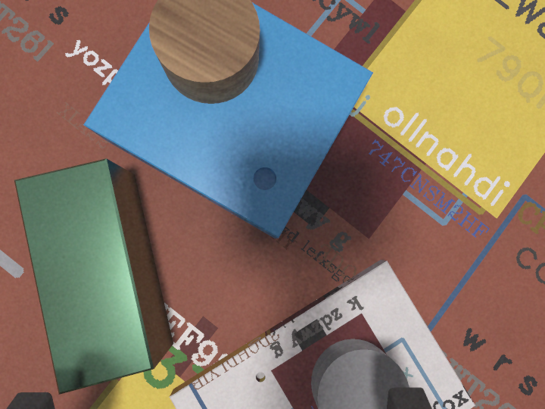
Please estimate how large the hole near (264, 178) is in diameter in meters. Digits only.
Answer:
0.009
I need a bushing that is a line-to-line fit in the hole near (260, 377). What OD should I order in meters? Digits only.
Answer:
0.004
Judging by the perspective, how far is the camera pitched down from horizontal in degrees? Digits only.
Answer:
84
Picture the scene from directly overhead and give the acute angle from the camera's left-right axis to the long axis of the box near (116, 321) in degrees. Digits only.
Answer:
76
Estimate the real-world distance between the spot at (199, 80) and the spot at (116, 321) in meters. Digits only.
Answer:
0.092
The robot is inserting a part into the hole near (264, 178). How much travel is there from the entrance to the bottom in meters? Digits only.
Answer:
0.005
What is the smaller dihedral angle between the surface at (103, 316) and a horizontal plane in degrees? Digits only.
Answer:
0
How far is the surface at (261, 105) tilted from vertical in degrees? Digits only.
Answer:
90
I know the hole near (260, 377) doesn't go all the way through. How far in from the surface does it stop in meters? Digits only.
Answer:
0.005
